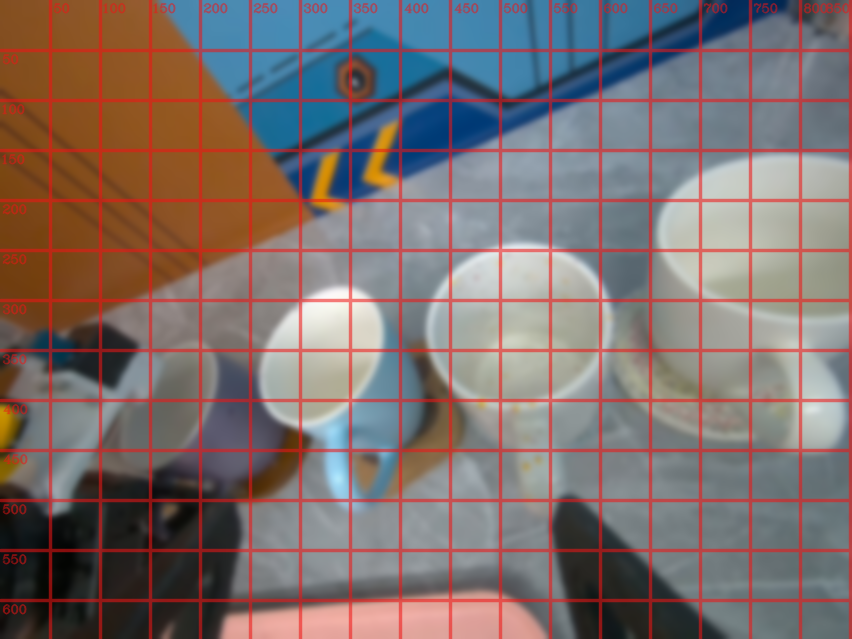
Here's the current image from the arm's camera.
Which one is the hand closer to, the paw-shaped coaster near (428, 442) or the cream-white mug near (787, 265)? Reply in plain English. Should be the paw-shaped coaster.
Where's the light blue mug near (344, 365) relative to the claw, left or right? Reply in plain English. Looks like left.
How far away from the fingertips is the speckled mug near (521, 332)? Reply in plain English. The speckled mug near (521, 332) is 0.196 m away.
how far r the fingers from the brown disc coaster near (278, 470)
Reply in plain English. The fingertips are 0.239 m from the brown disc coaster near (278, 470).
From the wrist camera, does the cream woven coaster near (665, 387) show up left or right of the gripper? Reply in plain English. Should be right.
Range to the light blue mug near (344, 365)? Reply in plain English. Approximately 0.260 m.
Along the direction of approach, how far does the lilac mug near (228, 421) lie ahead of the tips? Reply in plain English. Around 0.131 m forward.
